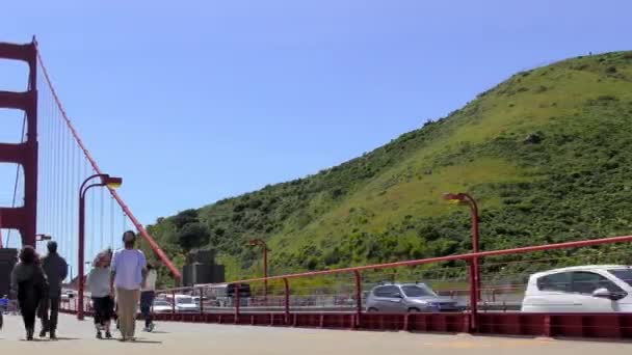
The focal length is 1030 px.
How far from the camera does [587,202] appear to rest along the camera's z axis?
72.4 metres

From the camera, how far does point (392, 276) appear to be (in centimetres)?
2020

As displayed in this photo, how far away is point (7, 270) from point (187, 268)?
1019 cm

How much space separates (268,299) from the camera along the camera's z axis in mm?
22828

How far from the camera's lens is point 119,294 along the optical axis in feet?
46.0

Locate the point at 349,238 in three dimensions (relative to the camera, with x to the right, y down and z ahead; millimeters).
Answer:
(2510, 4518, 76438)

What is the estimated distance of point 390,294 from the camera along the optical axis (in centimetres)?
2356

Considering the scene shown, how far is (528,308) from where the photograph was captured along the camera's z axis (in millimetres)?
15141

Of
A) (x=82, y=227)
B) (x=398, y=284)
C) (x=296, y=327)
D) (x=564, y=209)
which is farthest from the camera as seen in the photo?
(x=564, y=209)

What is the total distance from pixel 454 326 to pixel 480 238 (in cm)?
5360

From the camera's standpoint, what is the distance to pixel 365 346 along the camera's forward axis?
11.4 m

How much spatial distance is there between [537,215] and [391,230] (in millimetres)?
10493

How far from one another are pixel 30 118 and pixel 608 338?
46.0 m

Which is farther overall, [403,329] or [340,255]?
[340,255]

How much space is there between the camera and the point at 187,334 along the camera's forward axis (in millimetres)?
15859

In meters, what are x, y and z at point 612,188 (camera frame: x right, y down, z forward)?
(21.49, 0.79, 74.50)

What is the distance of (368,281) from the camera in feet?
58.9

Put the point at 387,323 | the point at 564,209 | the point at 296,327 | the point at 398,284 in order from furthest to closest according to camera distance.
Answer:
the point at 564,209 → the point at 398,284 → the point at 296,327 → the point at 387,323

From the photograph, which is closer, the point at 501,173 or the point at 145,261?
the point at 145,261

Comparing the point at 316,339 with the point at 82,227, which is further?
the point at 82,227

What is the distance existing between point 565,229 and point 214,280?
102 ft

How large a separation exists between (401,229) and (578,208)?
1240cm

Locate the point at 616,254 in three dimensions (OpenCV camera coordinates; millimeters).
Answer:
(3981, 1024, 13609)
